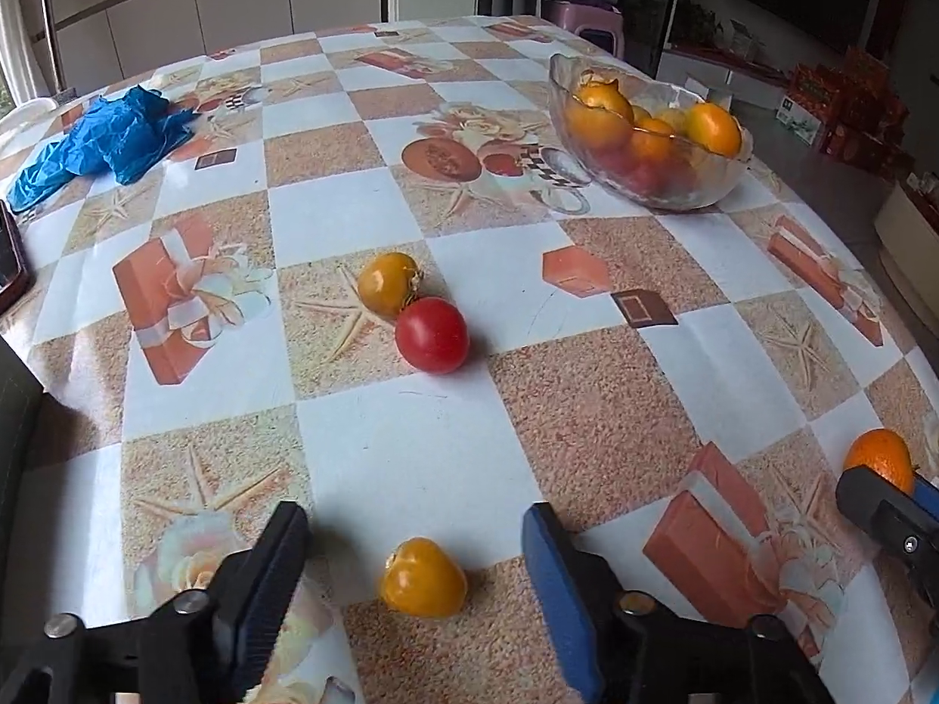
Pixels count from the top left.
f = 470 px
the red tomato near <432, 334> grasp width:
1 in
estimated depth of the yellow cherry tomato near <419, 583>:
4 in
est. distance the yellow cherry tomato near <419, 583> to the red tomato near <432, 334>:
3 in
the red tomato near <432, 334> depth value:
6 in
